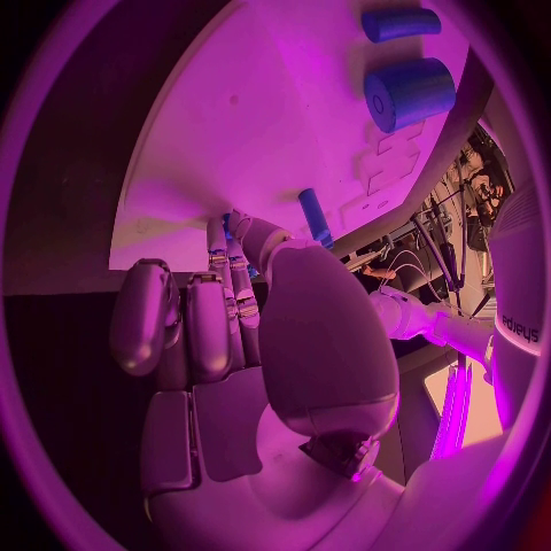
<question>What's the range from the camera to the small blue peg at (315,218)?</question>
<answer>12.8 cm or so.</answer>
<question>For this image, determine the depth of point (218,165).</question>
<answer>Maybe 9.3 cm.</answer>
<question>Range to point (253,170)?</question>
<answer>Around 10.8 cm.</answer>
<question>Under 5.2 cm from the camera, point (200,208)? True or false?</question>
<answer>False</answer>
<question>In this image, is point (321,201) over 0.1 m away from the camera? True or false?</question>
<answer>True</answer>
